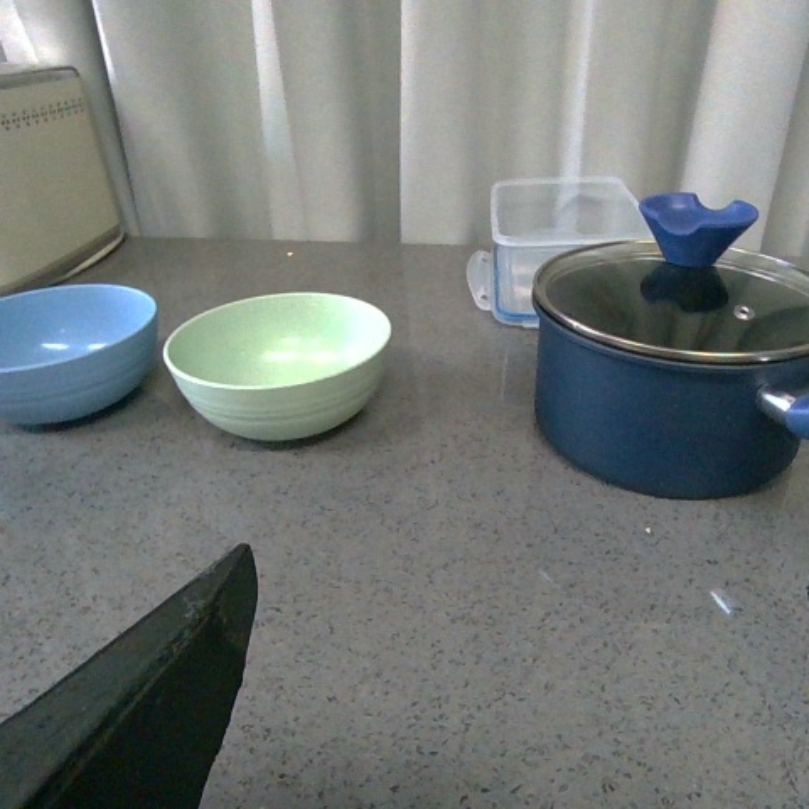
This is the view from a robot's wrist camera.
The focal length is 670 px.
Q1. Teleop check — nudging the hand 0.2 m forward, would it still be short of the green bowl at (272, 366)? Write 1 for yes and 0 for no.
A1. 1

Q2. Are my fingertips within 0.2 m of the blue bowl at (58, 378)? Write 1 for yes and 0 for no.
A2. 0

Q3. I need to line up with the green bowl at (272, 366). How far sideways in m?
A3. Left: 0.144 m.

